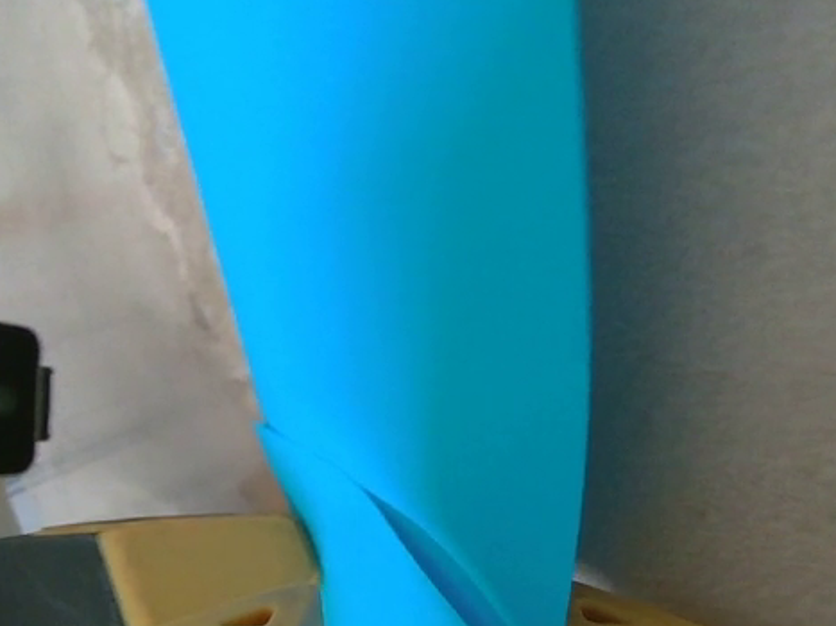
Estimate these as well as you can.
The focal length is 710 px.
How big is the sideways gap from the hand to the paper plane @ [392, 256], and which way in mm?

The off-center distance of the paper plane @ [392, 256] from the gripper centerline is 5 mm left.

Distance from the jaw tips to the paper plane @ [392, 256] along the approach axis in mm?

The forward distance from the fingertips along the gripper's axis to the paper plane @ [392, 256] is 17 mm.

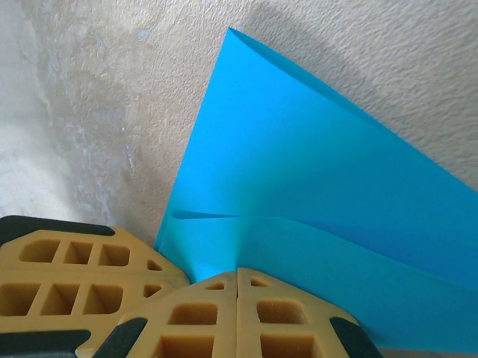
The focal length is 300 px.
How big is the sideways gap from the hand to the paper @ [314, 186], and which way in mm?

The off-center distance of the paper @ [314, 186] from the gripper centerline is 16 mm right.

